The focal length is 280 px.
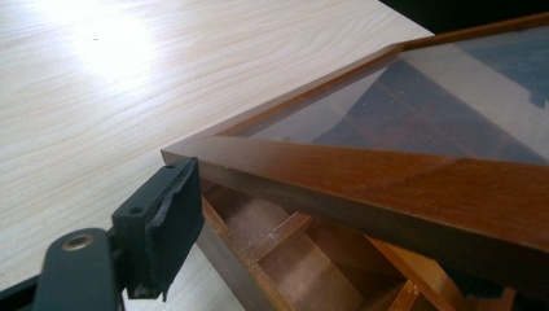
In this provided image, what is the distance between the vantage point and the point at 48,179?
0.612 feet

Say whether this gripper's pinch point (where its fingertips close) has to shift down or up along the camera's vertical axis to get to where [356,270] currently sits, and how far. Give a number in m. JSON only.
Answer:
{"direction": "down", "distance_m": 0.071}

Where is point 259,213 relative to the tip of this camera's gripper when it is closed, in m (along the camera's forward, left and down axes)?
(0.089, 0.020, 0.034)

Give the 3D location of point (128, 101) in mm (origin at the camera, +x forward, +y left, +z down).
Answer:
(242, 126, -47)

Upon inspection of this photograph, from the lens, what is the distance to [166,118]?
240mm

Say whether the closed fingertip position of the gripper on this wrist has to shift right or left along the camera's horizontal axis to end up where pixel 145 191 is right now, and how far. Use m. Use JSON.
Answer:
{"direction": "left", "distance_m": 0.043}

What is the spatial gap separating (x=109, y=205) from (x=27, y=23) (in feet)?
0.729

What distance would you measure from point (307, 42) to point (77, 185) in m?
0.306

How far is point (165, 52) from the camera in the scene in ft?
0.957

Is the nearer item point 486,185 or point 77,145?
point 486,185

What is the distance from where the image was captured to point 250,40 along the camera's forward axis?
1.118 ft

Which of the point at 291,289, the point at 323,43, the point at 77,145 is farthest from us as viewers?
the point at 323,43

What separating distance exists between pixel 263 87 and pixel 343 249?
0.587 ft

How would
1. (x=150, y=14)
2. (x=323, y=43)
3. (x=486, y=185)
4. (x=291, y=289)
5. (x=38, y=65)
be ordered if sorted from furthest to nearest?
(x=323, y=43) → (x=150, y=14) → (x=38, y=65) → (x=291, y=289) → (x=486, y=185)

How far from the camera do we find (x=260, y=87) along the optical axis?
293 mm

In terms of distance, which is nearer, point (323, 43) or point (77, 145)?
point (77, 145)

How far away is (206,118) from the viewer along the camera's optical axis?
0.821ft

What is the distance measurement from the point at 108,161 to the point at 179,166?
15.1 centimetres

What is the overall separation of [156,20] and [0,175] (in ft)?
0.735

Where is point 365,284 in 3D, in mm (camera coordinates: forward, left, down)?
(188, -61, 87)

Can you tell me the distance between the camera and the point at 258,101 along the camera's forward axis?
27.9 centimetres

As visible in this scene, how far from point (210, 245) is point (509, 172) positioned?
0.137 metres

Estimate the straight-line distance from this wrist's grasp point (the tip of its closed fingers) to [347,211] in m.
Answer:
0.050

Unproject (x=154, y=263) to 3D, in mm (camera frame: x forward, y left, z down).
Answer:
(64, 27, 25)

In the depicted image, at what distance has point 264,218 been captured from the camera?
0.659 ft

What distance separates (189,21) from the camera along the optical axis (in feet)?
1.106

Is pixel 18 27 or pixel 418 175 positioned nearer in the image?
pixel 418 175
